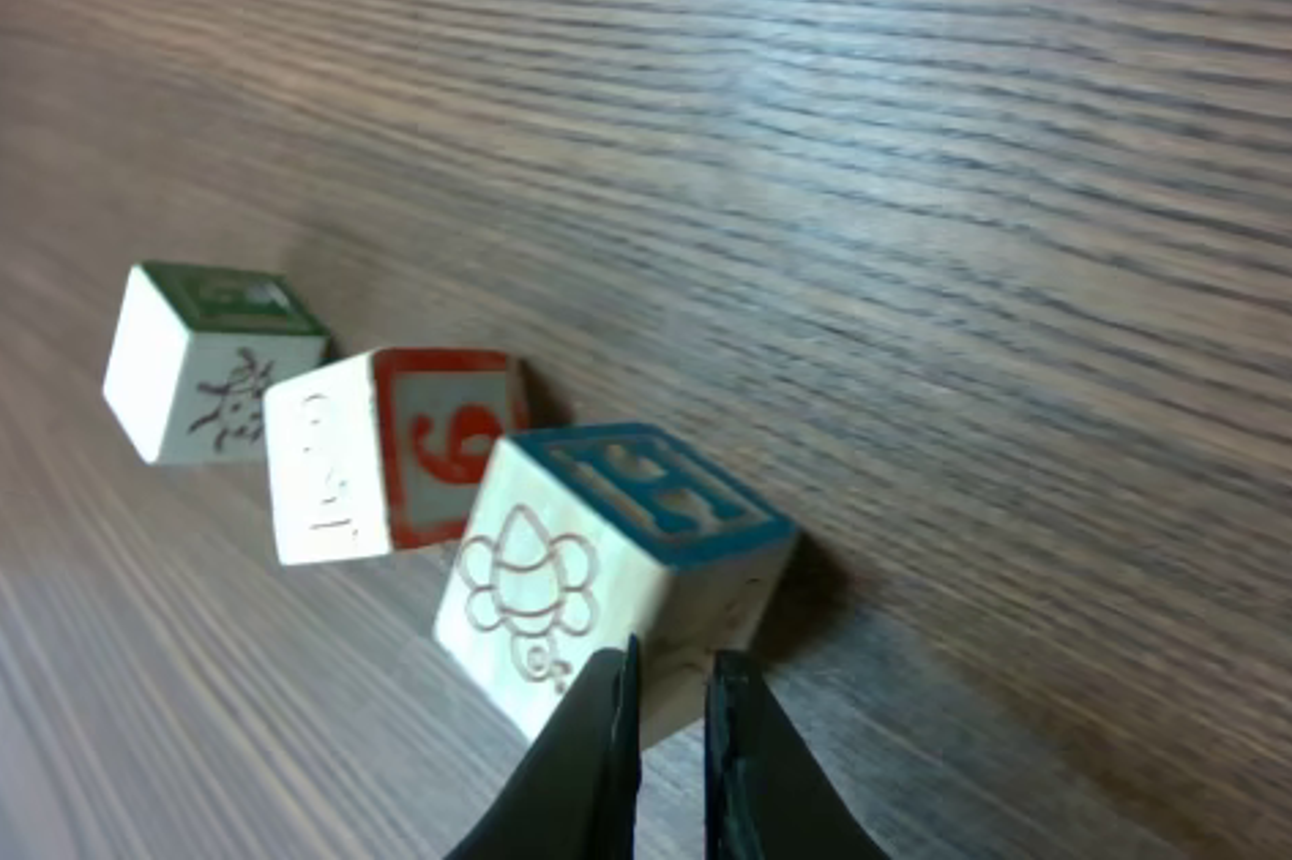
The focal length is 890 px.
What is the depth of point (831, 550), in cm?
11.3
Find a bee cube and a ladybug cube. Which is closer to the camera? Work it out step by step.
Bee cube: at (222, 337), depth ~ 16.6 cm
Ladybug cube: at (386, 424), depth ~ 12.6 cm
Depths: 12.6 < 16.6
Closer to the camera: ladybug cube
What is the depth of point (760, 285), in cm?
12.0
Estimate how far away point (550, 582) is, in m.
0.102
